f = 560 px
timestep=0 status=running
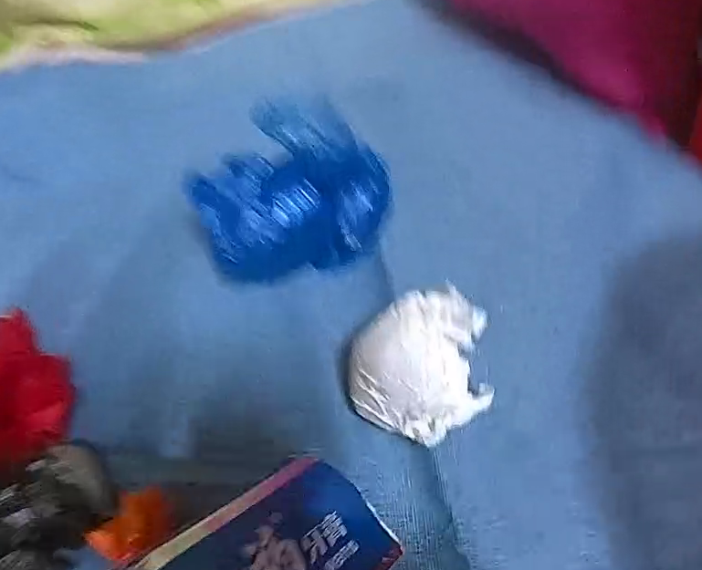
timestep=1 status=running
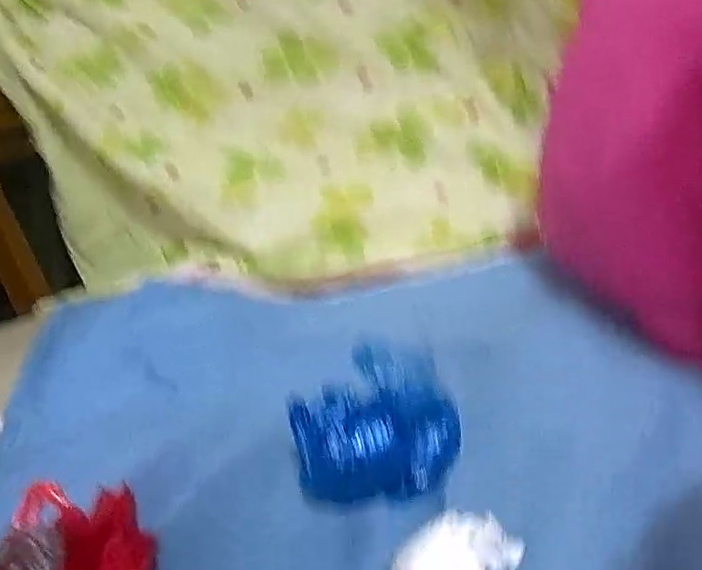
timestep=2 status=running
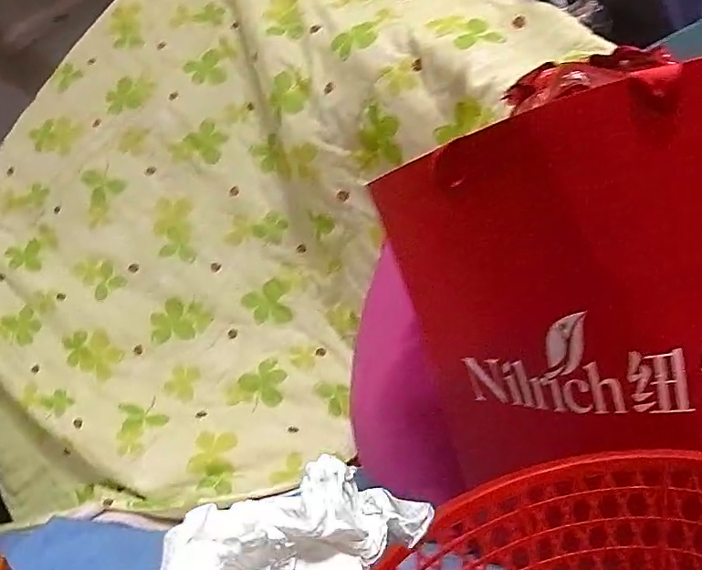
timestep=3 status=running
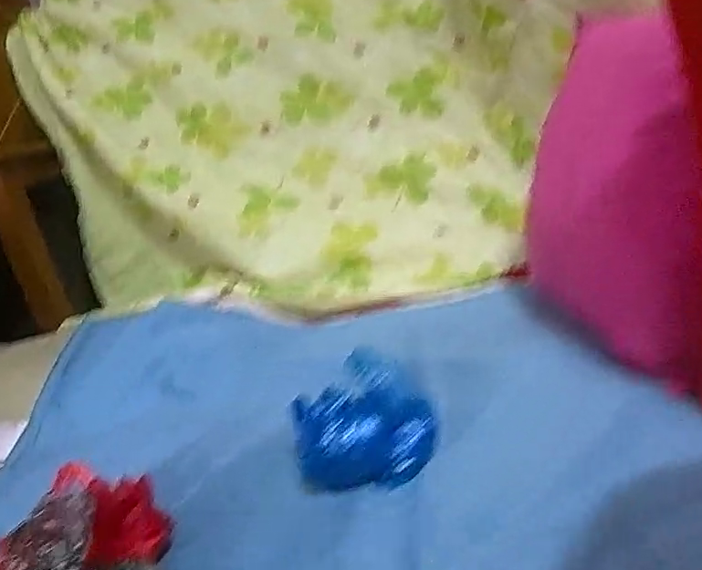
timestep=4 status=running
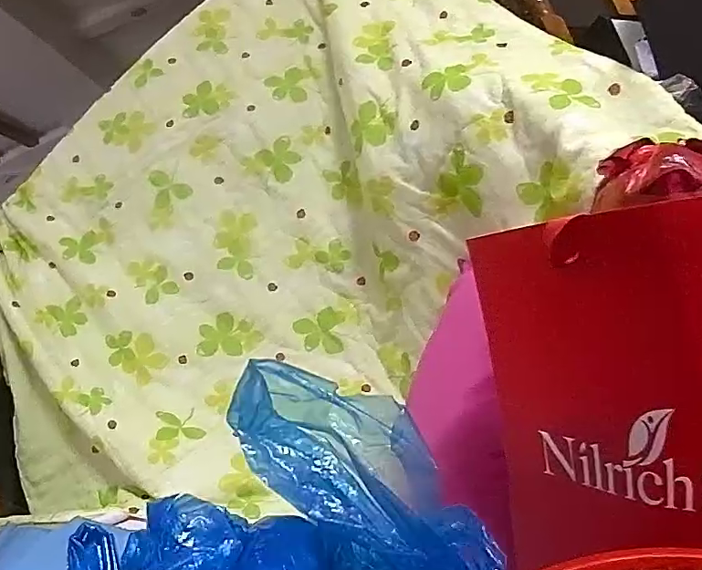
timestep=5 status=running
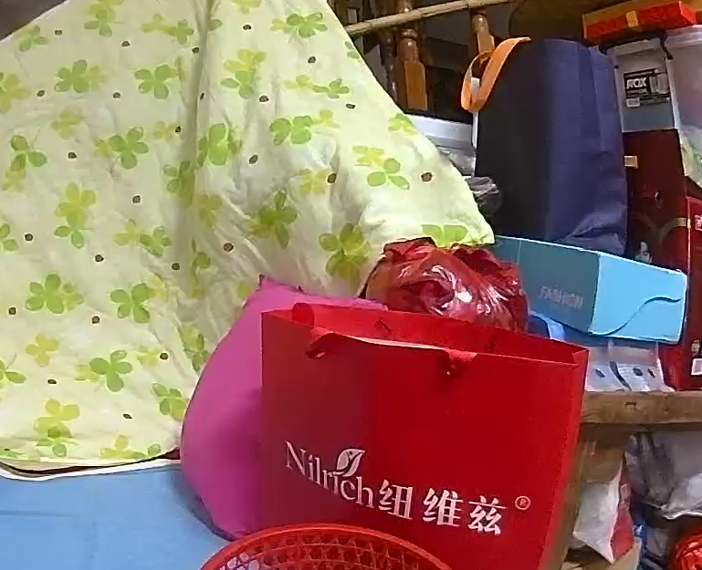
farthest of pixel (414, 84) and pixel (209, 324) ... Pixel (414, 84).
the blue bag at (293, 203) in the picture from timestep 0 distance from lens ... 25.6 centimeters.
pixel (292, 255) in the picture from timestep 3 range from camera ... 92.1 centimeters.
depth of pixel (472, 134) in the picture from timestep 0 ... 35.6 centimeters.
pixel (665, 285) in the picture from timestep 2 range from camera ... 24.7 centimeters.
